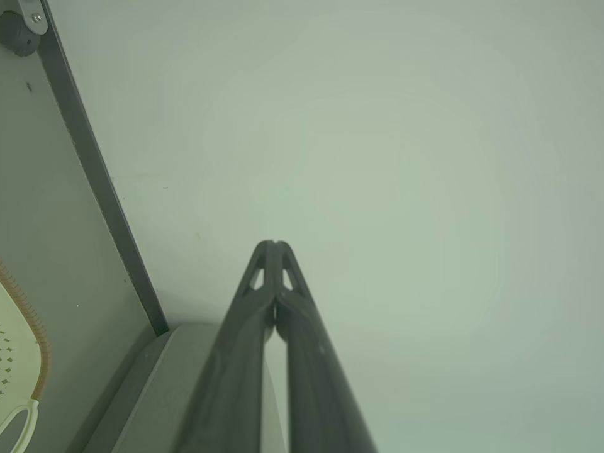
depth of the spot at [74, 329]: 55.6 cm.
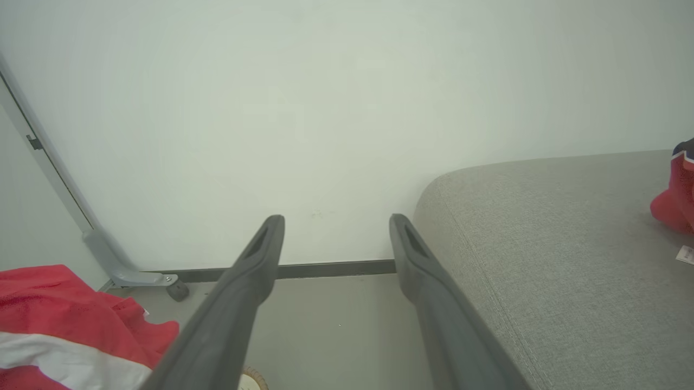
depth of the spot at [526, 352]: 22.1 cm.
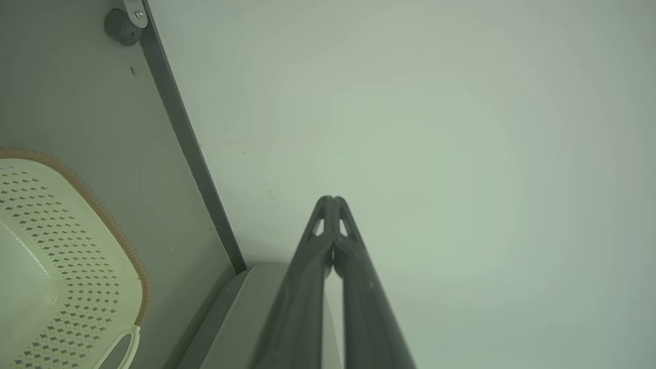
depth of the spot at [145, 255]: 54.7 cm.
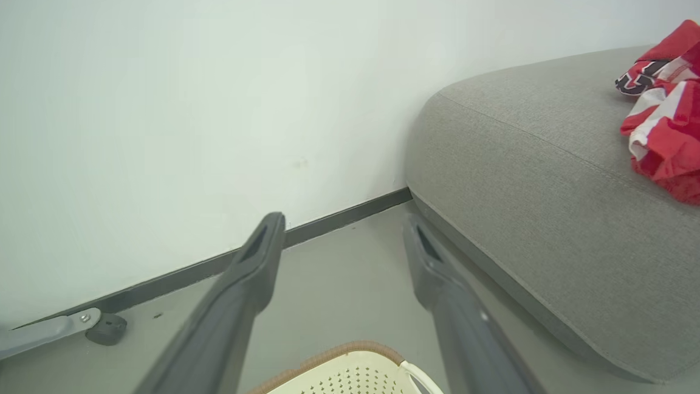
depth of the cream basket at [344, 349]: 37.3 cm.
